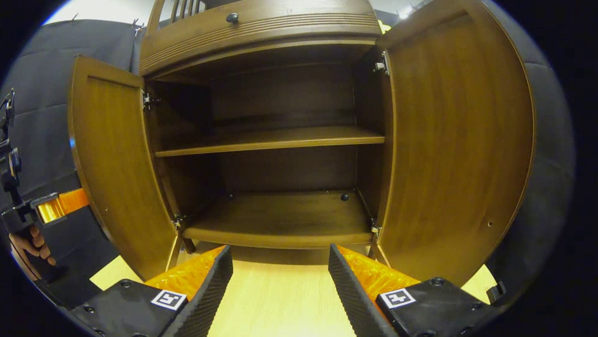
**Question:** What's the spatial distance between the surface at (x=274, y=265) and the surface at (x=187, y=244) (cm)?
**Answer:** 29 cm

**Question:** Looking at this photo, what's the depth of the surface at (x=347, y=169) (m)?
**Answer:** 0.78 m

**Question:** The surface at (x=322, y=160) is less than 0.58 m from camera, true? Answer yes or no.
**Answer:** No

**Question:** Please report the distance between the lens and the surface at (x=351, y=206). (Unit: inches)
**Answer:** 25 in

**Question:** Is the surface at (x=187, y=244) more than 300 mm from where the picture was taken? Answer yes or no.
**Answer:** Yes

